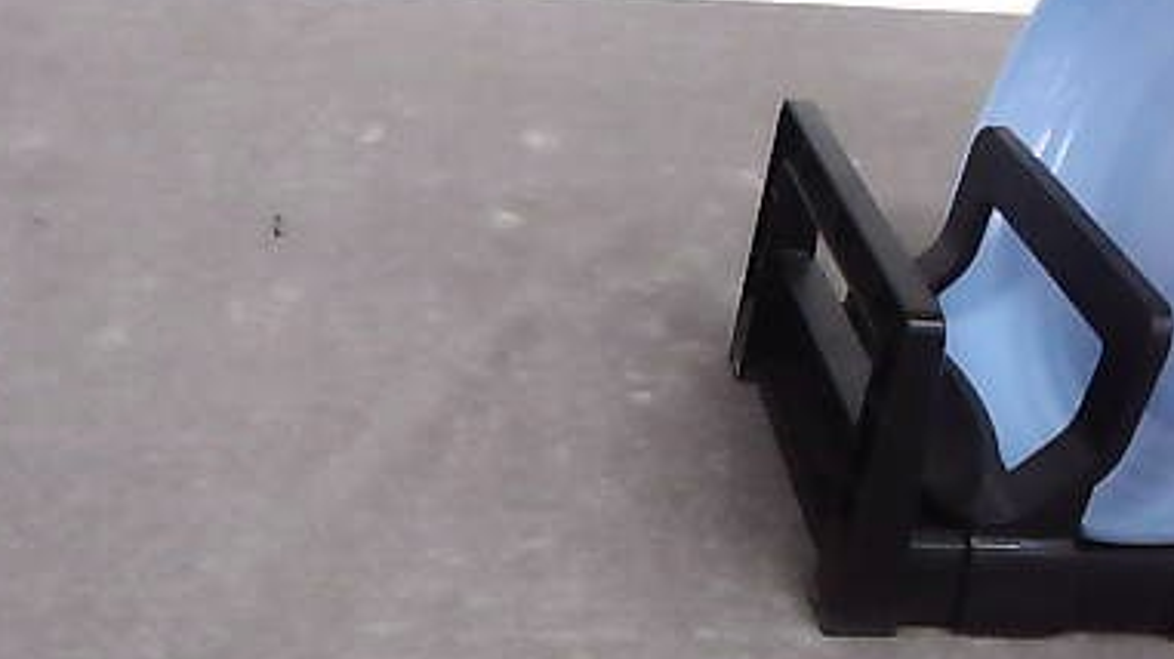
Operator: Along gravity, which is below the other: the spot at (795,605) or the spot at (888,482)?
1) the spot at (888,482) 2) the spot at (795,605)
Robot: 2
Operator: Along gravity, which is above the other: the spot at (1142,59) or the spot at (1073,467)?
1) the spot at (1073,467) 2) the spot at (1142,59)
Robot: 2
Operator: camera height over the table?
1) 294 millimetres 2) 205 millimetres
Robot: 2
